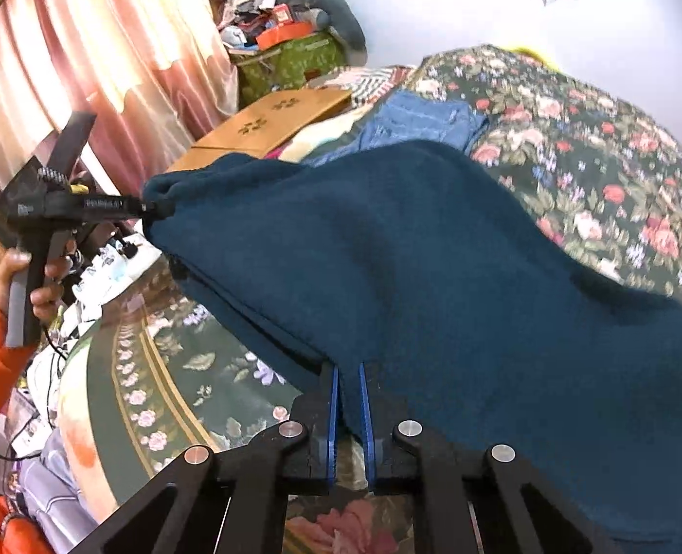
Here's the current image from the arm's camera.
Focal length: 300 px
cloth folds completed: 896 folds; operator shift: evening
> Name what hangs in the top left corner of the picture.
a shiny pink and cream curtain
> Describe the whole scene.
A large dark teal cloth is spread over a surface with a floral cover, with a black gripper in front of it and another gripping device holding its left end. Behind it are a piece of blue denim, a brown cardboard box and a green container with things piled on top. A shiny curtain hangs on the left, above a cluttered area where part of a person in orange can be seen.
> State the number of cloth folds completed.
896 folds
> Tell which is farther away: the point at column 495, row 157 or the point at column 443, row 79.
The point at column 443, row 79.
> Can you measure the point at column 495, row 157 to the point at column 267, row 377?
About 31 cm.
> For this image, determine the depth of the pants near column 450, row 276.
About 17 cm.
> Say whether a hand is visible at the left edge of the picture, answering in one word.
Yes
